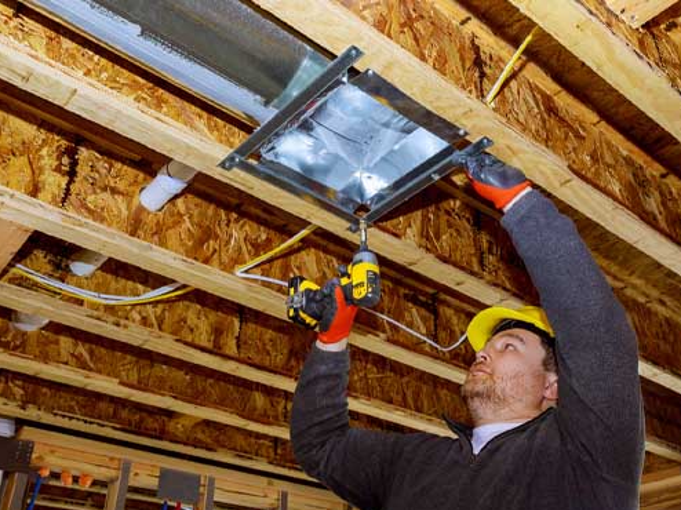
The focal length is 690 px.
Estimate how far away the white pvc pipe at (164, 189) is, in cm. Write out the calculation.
Opposite edges: (185, 165), (145, 209)
Actual size ≈ 16.9 cm
Size in the image = √((185 - 145)² + (209 - 165)²) = 59 px
Depth = focal length · actual size / size in the image = 690 · 16.9 / 59 = 197.6 cm
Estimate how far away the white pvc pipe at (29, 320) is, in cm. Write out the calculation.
Opposite edges: (11, 317), (48, 323)
Actual size ≈ 13.4 cm
Size in the image = √((48 - 11)² + (323 - 317)²) = 37 px
Depth = focal length · actual size / size in the image = 690 · 13.4 / 37 = 249.9 cm
